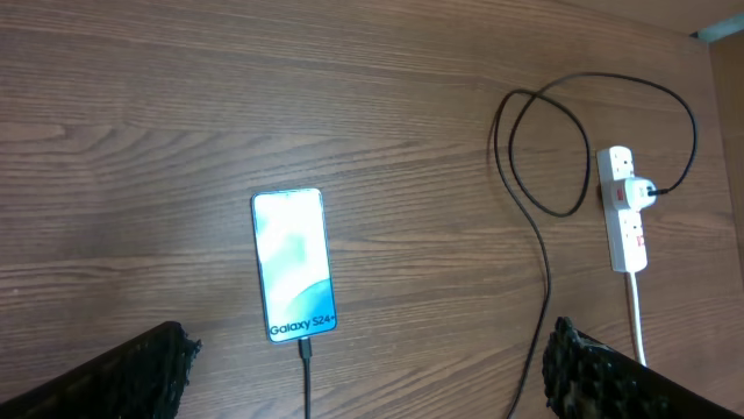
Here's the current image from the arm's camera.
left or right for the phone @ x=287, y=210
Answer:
left
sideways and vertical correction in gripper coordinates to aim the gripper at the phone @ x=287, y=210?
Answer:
left: 92 millimetres, down: 107 millimetres
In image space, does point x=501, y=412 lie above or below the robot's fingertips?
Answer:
below
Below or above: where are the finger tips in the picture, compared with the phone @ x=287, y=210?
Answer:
below
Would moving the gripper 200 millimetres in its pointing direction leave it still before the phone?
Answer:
yep
